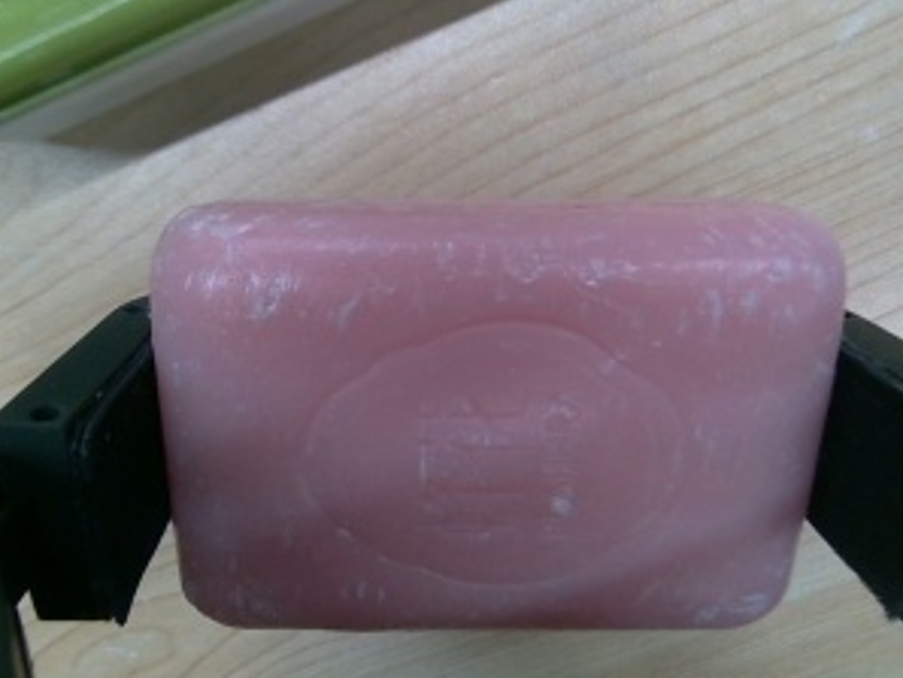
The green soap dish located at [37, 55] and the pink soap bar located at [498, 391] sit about 7 cm from each other.
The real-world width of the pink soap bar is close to 5 cm.
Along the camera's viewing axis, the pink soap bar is 7 cm out.
